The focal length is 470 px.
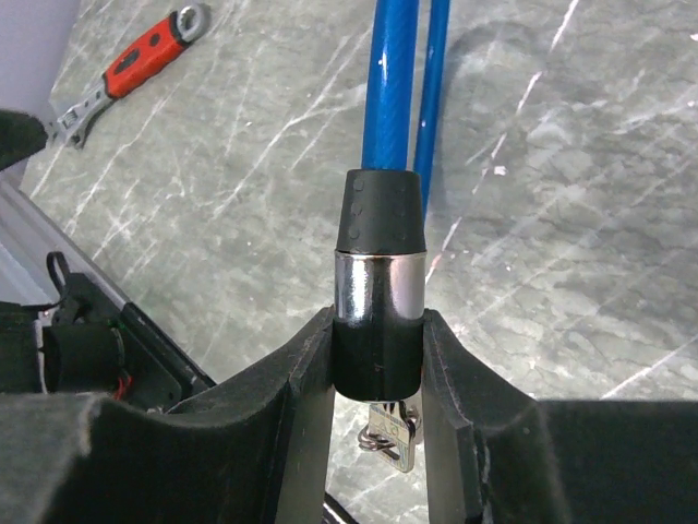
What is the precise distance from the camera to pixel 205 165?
1.394 feet

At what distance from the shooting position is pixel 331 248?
1.148 feet

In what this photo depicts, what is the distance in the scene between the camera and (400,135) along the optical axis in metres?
0.123

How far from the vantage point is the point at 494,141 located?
0.940ft

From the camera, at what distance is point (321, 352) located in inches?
4.22

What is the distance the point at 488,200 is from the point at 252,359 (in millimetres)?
223

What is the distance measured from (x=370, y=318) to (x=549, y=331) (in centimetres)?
18.3

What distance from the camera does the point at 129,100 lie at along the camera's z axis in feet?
1.599

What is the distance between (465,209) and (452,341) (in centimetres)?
19.9

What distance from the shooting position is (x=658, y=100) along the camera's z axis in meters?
0.238

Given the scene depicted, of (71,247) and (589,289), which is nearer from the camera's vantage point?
(589,289)

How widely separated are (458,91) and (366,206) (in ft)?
0.708

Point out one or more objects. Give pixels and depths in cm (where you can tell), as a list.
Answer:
- cable (389, 88)
- silver key (398, 438): 13.6 cm
- red-handled wrench (139, 60): 45.6 cm

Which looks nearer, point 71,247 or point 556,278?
point 556,278

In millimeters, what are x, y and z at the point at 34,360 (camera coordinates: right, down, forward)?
(-235, 74, 379)

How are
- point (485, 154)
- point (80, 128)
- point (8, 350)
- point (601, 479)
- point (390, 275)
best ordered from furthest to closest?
point (80, 128)
point (8, 350)
point (485, 154)
point (390, 275)
point (601, 479)

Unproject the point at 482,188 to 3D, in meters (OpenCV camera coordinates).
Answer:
(0.084, -0.046, 0.290)

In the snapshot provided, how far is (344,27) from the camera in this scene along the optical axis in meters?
0.351
